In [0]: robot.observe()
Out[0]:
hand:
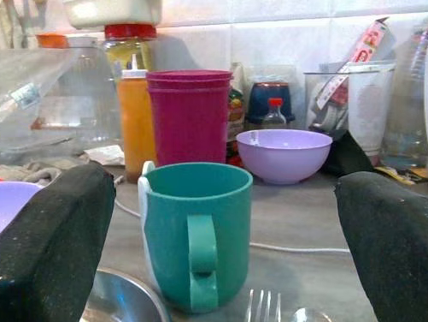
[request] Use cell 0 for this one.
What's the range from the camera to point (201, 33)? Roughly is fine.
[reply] 27 in.
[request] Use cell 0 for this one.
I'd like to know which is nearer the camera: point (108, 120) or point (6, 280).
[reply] Point (6, 280).
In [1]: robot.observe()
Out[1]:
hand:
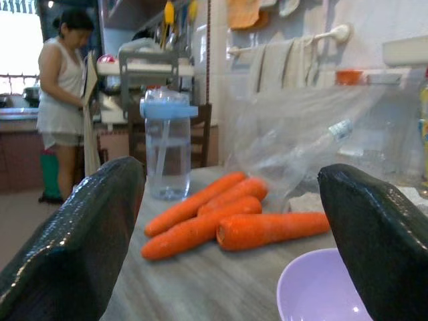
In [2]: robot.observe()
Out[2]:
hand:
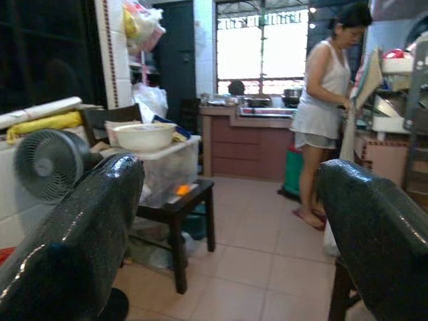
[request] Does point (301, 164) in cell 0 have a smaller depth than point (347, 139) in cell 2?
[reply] Yes.
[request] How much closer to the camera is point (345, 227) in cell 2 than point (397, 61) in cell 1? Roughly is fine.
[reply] 17 in.
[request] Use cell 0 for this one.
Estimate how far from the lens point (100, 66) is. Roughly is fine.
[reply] 28 in.
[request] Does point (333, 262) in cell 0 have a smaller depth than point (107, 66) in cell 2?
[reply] Yes.
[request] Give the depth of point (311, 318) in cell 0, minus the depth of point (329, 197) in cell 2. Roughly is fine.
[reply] 4 in.
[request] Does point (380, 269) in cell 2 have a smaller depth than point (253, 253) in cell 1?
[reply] Yes.
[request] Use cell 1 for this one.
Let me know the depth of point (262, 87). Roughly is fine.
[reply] 42 in.
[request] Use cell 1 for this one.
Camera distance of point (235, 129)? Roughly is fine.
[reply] 19 in.
